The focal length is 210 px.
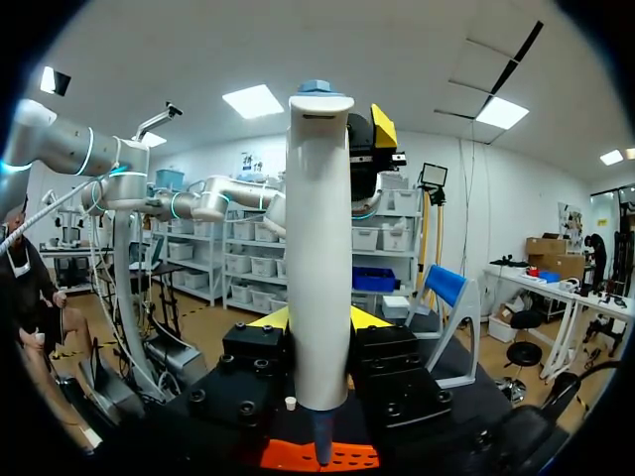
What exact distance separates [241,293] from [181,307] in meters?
0.928

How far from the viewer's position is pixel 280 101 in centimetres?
214.6

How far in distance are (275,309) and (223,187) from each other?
1778mm

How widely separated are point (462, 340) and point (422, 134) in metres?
2.750

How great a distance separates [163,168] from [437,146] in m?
5.359

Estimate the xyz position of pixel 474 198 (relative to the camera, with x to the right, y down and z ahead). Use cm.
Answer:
(216.9, -47.0, 237.1)

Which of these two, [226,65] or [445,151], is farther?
[445,151]

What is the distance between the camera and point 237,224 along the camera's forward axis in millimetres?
2519

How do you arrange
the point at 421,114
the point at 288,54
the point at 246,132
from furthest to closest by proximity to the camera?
the point at 246,132, the point at 421,114, the point at 288,54

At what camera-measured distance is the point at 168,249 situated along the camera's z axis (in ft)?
9.483

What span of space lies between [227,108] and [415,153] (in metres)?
2.616

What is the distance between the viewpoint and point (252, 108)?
220.2cm

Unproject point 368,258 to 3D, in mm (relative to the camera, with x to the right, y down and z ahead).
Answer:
(605, 342, 2662)

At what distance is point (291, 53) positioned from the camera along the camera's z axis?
1.319 m

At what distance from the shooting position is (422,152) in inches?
99.93

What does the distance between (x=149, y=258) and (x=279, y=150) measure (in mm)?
2417

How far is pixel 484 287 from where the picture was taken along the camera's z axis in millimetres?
2239

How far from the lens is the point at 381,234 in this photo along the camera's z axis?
7.019 ft

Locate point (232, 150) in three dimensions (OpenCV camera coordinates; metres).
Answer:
(-1.521, -1.393, 3.149)

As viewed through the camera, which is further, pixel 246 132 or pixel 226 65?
pixel 246 132

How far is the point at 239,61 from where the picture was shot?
4.495ft

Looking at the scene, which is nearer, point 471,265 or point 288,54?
point 288,54

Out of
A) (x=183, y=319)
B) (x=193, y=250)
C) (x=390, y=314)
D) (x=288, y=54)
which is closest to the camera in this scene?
(x=390, y=314)
